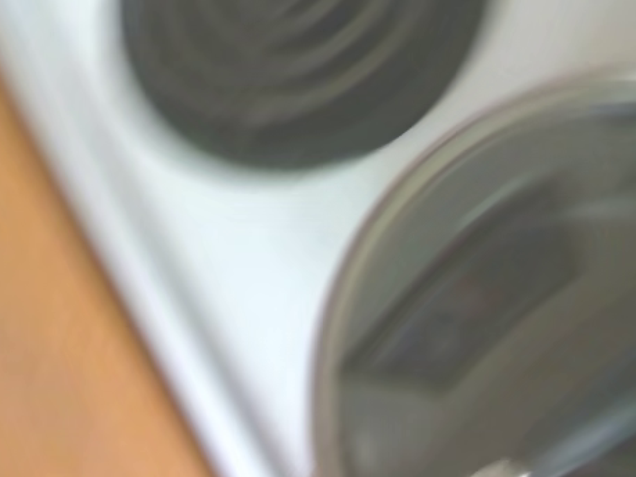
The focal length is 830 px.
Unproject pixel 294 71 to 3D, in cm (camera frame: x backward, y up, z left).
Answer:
(-38.8, 7.8, 1.1)

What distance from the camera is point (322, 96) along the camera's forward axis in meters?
0.384

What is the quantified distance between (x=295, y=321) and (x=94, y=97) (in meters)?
0.150

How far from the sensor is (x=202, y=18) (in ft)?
1.322

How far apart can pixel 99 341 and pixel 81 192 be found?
0.073m

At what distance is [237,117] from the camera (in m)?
0.391

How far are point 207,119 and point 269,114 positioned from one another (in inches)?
1.20

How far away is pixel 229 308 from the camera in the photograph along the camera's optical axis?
37.9cm

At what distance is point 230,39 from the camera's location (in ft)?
1.306

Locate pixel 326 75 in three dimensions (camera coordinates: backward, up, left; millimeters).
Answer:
(-385, 76, -4)

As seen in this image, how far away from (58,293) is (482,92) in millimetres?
217

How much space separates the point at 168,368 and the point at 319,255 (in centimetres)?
8.5

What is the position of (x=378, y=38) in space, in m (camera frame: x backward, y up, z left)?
(-0.384, 0.093, -0.028)

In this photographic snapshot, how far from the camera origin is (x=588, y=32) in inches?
14.55

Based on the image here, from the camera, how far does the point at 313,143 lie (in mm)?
382

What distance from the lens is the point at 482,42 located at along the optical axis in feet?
1.240

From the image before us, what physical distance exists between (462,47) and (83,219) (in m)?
0.195

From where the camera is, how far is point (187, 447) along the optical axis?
14.56 inches
